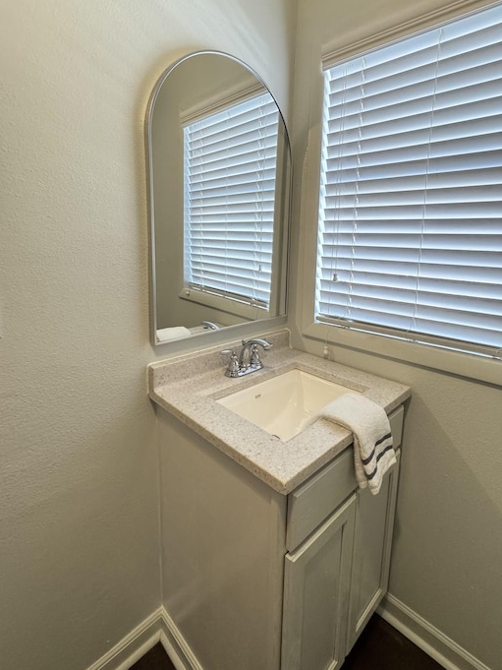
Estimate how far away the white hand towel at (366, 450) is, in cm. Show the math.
Edges: (324, 406), (378, 493)
True span ≈ 29.3 cm
Span in pixels = √((378 − 324)² + (493 − 406)²) = 102 px
Focal length ≈ 340 px
Depth = focal length × true span ÷ span in pixels = 340 × 29.3 ÷ 102 = 97.7 cm
